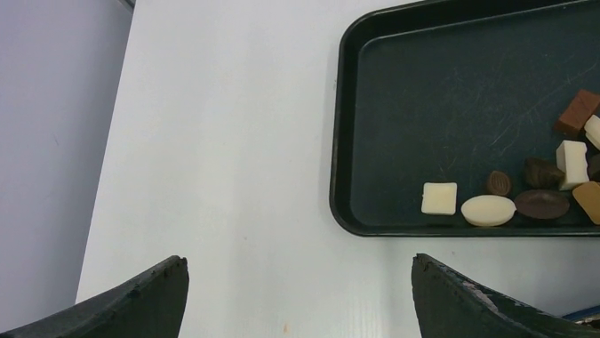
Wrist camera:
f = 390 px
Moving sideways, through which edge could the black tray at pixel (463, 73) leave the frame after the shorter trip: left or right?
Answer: right
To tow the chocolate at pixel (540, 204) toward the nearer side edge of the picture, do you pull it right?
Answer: yes
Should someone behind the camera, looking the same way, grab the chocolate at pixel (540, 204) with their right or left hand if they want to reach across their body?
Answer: left
